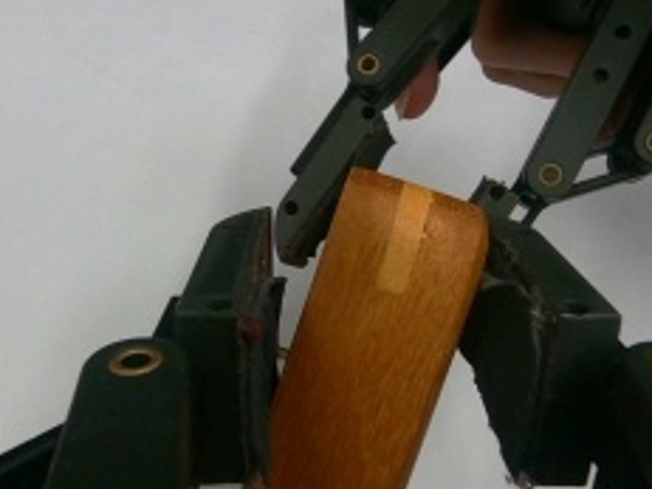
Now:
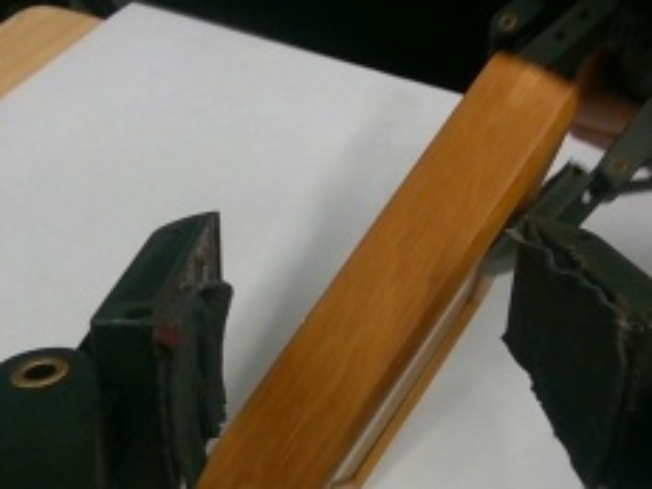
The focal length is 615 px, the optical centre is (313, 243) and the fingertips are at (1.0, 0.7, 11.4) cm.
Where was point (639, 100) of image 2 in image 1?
[571, 35]
